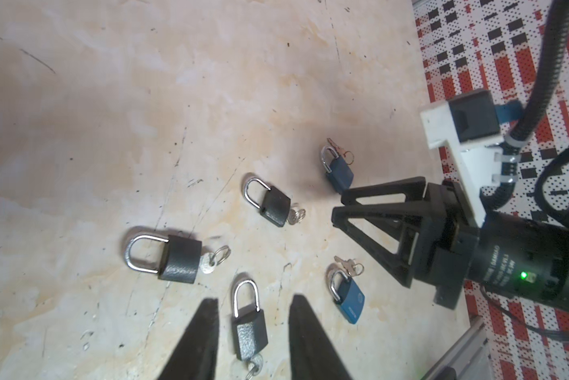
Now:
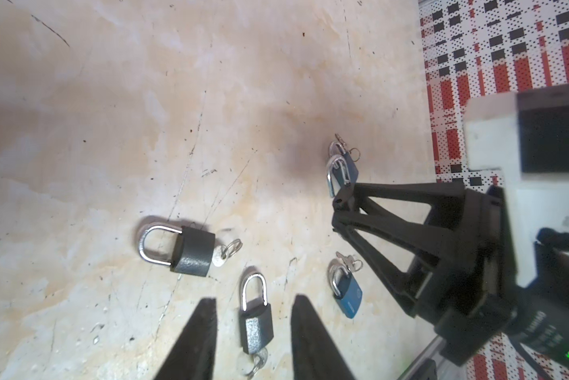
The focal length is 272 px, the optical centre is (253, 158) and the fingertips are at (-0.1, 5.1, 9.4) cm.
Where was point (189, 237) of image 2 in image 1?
[174, 245]
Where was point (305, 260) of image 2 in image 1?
[300, 265]
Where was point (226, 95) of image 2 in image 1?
[210, 108]
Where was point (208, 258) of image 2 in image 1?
[195, 265]
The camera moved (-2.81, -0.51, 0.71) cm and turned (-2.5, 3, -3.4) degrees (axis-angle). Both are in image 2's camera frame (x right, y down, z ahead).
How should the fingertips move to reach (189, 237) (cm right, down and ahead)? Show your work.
In image 1: (174, 245)
Lens distortion: small
Corrected for the turn = (174, 245) rotated by (2.5, -3, 3.4) degrees = (155, 228)
Parallax in x = 155 - 189 = -34 px
Pixels from centre = 155 - 253 = -98 px
Depth = (focal length · move right - pixels from centre · move ahead) / parallax = (272 · (-2.81) - (-98) · 0.71) / (-34) = (-764.32 - (-69.58)) / (-34) = -694.74 / (-34) = 20.4 cm
Right of the camera ≈ -4.8 cm
Down from the camera ≈ 5.6 cm
Offset = (right, down, depth) - fingertips = (-4.8, 5.6, 20.4) - (-0.1, 5.1, 9.4) = (-4.7, 0.5, 11.0) cm
Between the fingers? no
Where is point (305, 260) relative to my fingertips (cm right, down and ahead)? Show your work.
In image 1: (300, 265)
Lens distortion: small
Corrected for the turn = (300, 265) rotated by (2.5, -3, 3.4) degrees = (279, 253)
Parallax in x = 279 - 305 = -26 px
Pixels from centre = 279 - 253 = 26 px
Depth = (focal length · move right - pixels from centre · move ahead) / parallax = (272 · (-2.81) - 26 · 0.71) / (-26) = (-764.32 - 18.46) / (-26) = -782.78 / (-26) = 30.1 cm
Right of the camera ≈ 5.7 cm
Down from the camera ≈ 10.6 cm
Offset = (right, down, depth) - fingertips = (5.7, 10.6, 30.1) - (-0.1, 5.1, 9.4) = (5.8, 5.5, 20.7) cm
Between the fingers? no
